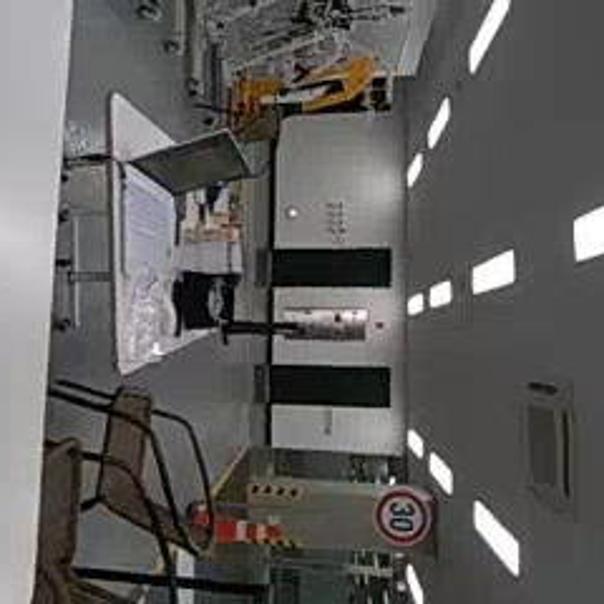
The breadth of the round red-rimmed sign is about 0.4 m.
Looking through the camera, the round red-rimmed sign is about 4.5 m away.
